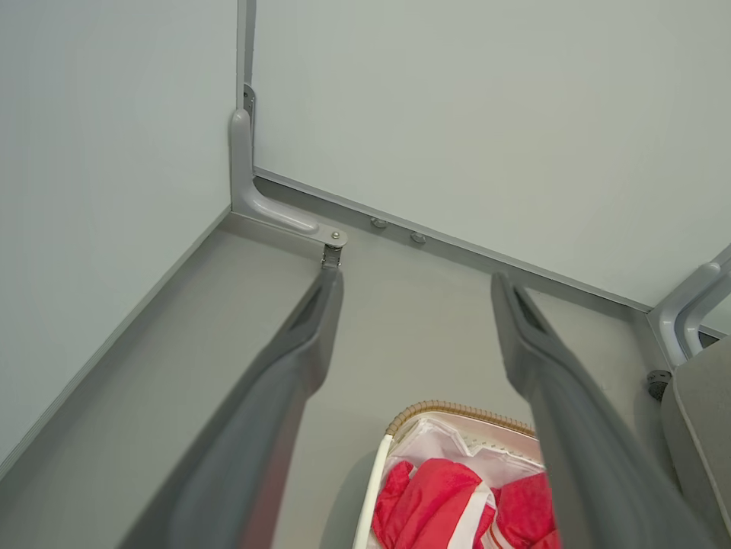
Is it the spot at pixel column 326, row 130 or the clothing at column 445, row 503 that's closer to the camera?
Options: the spot at pixel column 326, row 130 | the clothing at column 445, row 503

the clothing at column 445, row 503

What's nearer the camera in this picture, the spot at pixel column 601, row 332 or the spot at pixel column 523, row 152?
Options: the spot at pixel column 523, row 152 | the spot at pixel column 601, row 332

the spot at pixel column 523, row 152

Tell me the distance from the viewpoint to the spot at pixel column 174, row 240.
Options: 78.7 centimeters | 53.8 centimeters

53.8 centimeters

Please tell me whether the spot at pixel column 343, row 514 or the spot at pixel column 361, row 65 is farther from the camera.
Options: the spot at pixel column 343, row 514 | the spot at pixel column 361, row 65

the spot at pixel column 361, row 65

the depth at the spot at pixel column 150, row 149?
Options: 19.6 centimeters | 41.4 centimeters | 87.8 centimeters

41.4 centimeters

Distance of the spot at pixel column 150, row 149 relative to the clothing at column 445, row 503?
Options: 11.7 centimeters | 98.7 centimeters | 23.8 centimeters | 48.4 centimeters

48.4 centimeters

Work out how far the spot at pixel column 601, row 332 is from the spot at pixel column 361, row 65.
Options: 35.9 centimeters | 155.1 centimeters | 74.7 centimeters | 17.3 centimeters

74.7 centimeters

